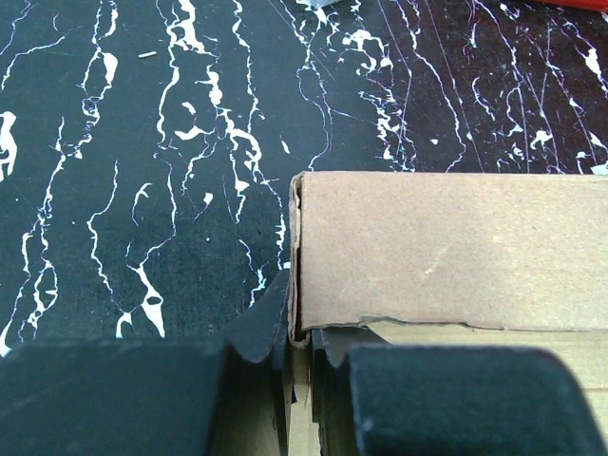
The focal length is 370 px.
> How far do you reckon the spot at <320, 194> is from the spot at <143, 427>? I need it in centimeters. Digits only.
8.2
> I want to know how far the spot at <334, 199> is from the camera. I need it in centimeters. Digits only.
10.6
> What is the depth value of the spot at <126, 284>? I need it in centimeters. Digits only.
19.7
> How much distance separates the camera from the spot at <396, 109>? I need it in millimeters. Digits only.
259
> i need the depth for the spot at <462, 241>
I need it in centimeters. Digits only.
9.9
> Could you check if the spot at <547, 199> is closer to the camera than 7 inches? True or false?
True.
